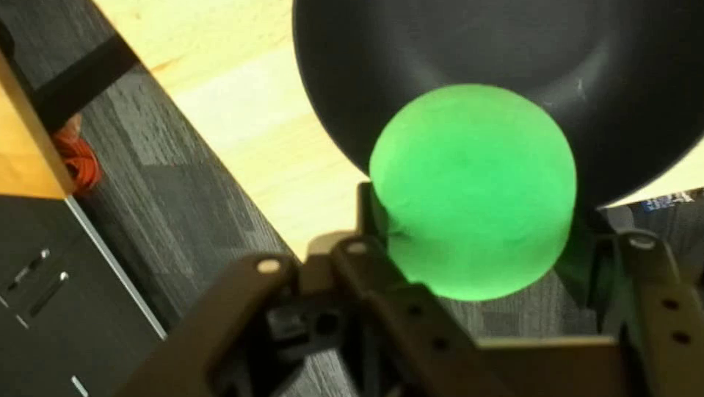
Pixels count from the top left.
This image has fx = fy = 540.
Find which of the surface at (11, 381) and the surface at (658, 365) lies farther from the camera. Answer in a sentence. Looking at the surface at (11, 381) and the surface at (658, 365), the one further back is the surface at (11, 381).
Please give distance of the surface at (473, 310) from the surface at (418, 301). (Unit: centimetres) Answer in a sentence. Taking depth into account, the surface at (473, 310) and the surface at (418, 301) are 168.2 centimetres apart.
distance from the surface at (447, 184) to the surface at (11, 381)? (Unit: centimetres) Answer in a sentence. The distance from the surface at (447, 184) to the surface at (11, 381) is 161.8 centimetres.
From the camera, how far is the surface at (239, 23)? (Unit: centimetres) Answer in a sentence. Looking through the camera, the surface at (239, 23) is about 29.4 centimetres away.
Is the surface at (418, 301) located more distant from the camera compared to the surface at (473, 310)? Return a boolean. false
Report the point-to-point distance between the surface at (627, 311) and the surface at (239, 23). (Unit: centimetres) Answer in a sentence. From the surface at (627, 311) to the surface at (239, 23) it is 25.4 centimetres.
